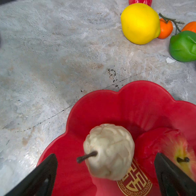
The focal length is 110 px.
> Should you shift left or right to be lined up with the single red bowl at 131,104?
Right
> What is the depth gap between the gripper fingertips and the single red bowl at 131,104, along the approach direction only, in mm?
~93 mm
